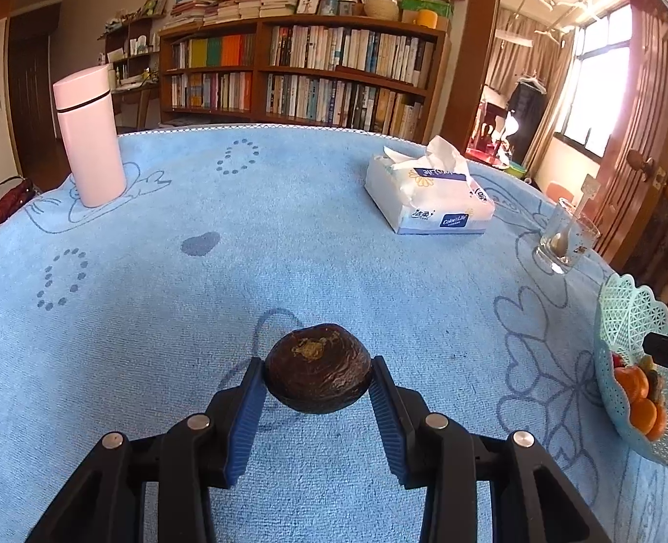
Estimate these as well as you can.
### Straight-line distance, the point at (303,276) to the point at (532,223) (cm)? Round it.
37 cm

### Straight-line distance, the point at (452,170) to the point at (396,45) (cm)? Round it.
101 cm

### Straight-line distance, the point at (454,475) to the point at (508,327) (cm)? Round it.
20 cm

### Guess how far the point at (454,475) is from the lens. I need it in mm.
54 mm

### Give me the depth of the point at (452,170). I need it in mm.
302 mm

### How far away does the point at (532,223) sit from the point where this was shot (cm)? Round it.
37 cm

